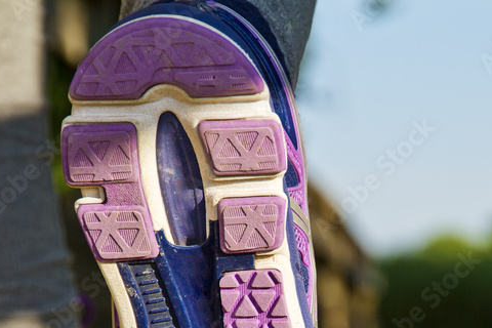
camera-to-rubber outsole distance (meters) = 0.713
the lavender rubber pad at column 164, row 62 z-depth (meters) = 0.694
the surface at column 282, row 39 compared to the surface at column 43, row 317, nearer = surface at column 282, row 39
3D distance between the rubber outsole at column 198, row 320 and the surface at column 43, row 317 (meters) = 0.213
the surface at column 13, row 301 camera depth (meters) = 0.889
